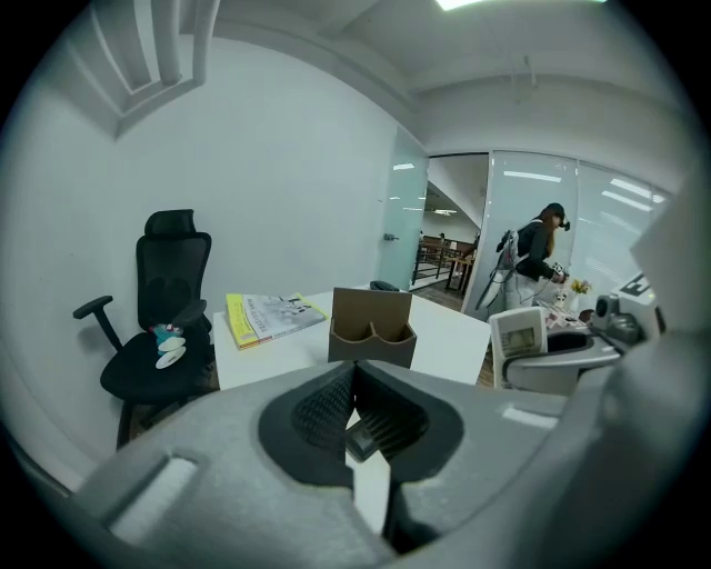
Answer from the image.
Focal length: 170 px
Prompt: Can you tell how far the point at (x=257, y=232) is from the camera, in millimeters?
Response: 1035

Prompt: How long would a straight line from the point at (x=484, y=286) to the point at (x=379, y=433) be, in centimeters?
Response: 241.3

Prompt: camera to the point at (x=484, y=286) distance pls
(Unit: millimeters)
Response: 1830

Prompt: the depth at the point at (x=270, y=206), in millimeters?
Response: 1044

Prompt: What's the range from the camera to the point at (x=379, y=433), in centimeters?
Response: 7.3

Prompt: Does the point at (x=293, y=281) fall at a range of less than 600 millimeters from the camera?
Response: No

